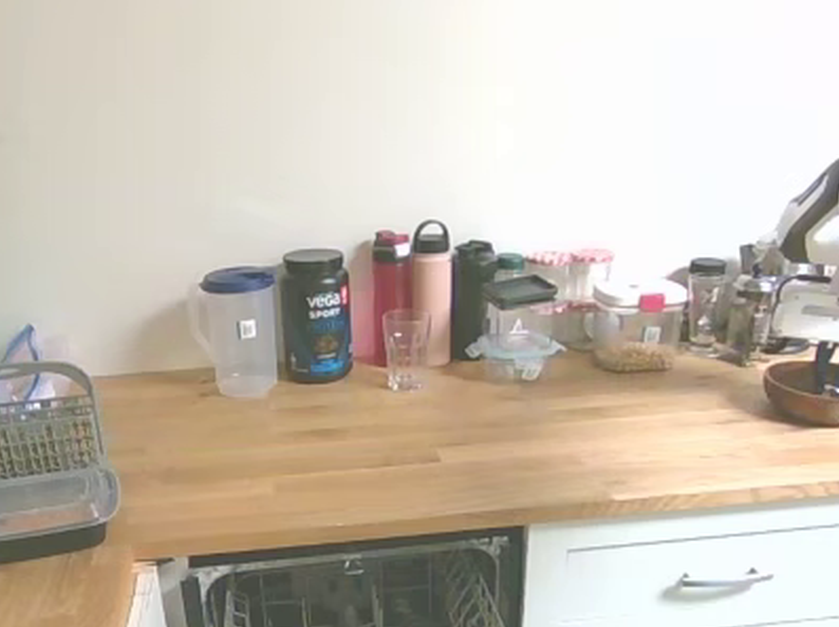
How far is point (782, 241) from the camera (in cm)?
117.1
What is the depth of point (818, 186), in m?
1.060
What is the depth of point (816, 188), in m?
1.068
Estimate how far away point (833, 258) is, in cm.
115.1
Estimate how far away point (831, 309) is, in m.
1.264
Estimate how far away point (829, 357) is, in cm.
129.4
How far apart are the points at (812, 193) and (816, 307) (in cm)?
25.4
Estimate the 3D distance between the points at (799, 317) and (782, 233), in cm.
17.4
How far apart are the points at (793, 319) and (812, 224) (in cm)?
23.1
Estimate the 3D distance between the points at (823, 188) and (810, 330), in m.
0.307
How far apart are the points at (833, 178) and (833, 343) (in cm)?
36.5
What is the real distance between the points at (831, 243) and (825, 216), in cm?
9.8
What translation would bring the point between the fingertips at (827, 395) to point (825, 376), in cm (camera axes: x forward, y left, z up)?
-1.9, 1.5, 2.9
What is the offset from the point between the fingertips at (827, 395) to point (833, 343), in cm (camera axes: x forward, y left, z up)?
-4.0, 1.5, 8.0
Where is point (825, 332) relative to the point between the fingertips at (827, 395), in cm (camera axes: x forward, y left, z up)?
-4.9, 3.3, 9.5
